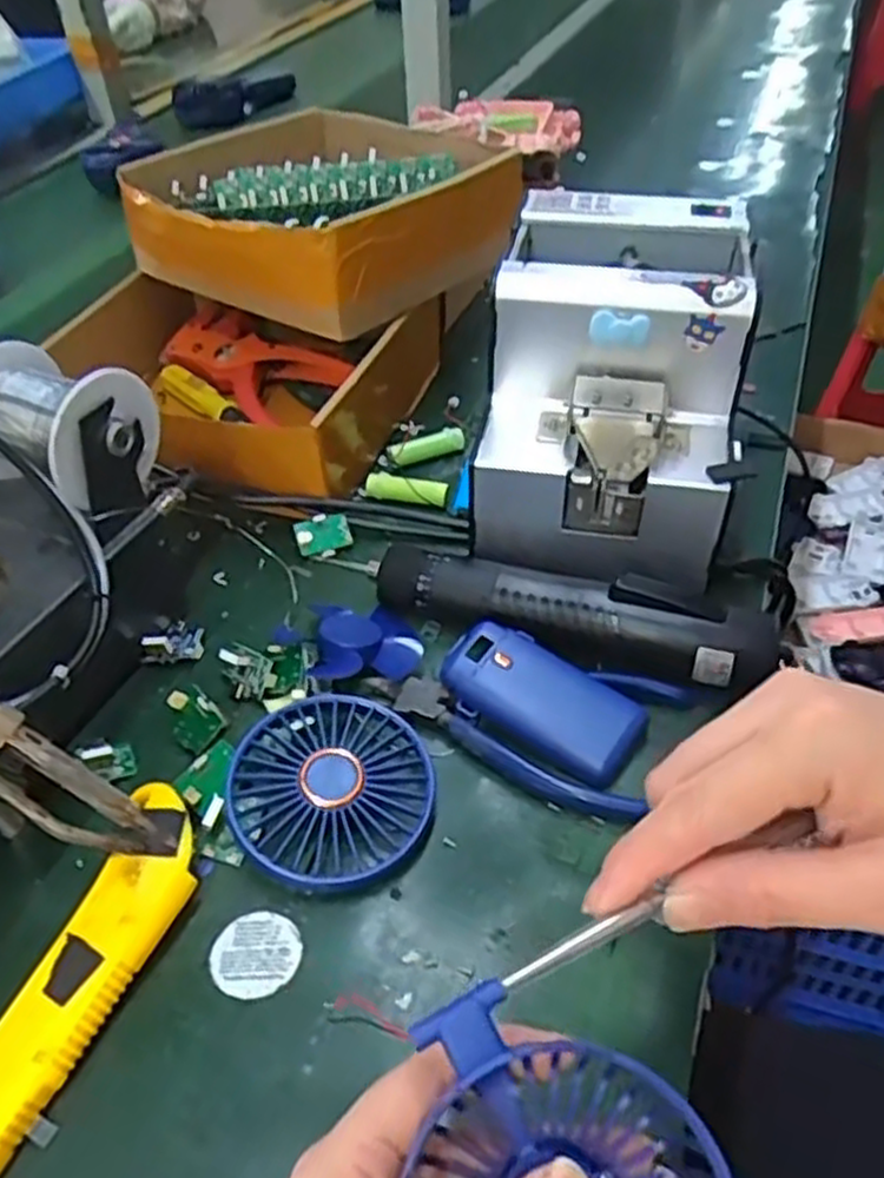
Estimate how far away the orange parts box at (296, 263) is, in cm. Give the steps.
Edge pixels: (118, 176), (504, 253)
Real size parallel to the image plane ≈ 27.1 cm
Size in the image = √((504 - 118)² + (253 - 176)²) = 394 px
Focal length ≈ 880 px
Distance = focal length × real size / size in the image = 880 × 27.1 / 394 = 60.5 cm
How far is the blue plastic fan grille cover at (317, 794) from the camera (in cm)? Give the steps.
Edge pixels: (225, 794), (435, 794)
Real size parallel to the image plane ≈ 9.0 cm
Size in the image = 435 - 225 = 210 px
Distance = focal length × real size / size in the image = 880 × 9.0 / 210 = 37.7 cm
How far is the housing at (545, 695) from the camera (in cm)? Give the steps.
Edge pixels: (451, 648), (631, 759)
Real size parallel to the image plane ≈ 9.8 cm
Size in the image = √((631 - 451)² + (759 - 648)²) = 211 px
Distance = focal length × real size / size in the image = 880 × 9.8 / 211 = 40.9 cm
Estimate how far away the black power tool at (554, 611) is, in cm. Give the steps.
Edge pixels: (375, 579), (780, 660)
Real size parallel to the image plane ≈ 20.5 cm
Size in the image = √((780 - 375)² + (660 - 579)²) = 413 px
Distance = focal length × real size / size in the image = 880 × 20.5 / 413 = 43.7 cm
